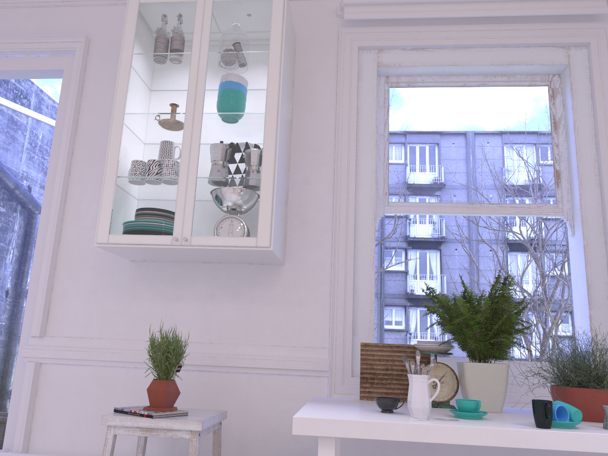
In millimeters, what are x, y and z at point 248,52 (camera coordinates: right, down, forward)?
(-268, -848, 2544)

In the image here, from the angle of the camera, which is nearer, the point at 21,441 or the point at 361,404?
the point at 361,404

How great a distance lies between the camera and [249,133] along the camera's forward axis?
8.02 ft

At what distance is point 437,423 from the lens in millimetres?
1526

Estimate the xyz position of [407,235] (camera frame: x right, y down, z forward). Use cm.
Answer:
(119, 9, 604)

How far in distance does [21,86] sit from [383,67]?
309cm

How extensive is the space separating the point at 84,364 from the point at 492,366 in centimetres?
195

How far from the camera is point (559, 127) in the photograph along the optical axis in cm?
285

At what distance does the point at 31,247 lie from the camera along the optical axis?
377 cm

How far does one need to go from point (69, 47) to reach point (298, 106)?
4.68 ft

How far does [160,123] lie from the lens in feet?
8.21

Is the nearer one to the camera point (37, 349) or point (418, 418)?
point (418, 418)

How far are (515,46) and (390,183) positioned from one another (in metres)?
1.01

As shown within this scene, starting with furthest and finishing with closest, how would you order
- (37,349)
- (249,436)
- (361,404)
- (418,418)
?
(37,349)
(249,436)
(361,404)
(418,418)

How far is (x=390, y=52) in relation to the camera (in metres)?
2.95

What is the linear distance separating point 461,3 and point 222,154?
1555 mm

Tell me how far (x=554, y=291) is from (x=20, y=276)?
396cm

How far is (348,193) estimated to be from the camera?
2.74 m

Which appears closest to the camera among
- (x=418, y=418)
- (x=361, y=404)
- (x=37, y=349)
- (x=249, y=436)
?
(x=418, y=418)

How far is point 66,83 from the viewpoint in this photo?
3120 mm

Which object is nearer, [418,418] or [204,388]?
[418,418]

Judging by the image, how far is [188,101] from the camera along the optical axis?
2515mm

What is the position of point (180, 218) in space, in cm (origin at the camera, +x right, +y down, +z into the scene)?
(-56, -4, 238)
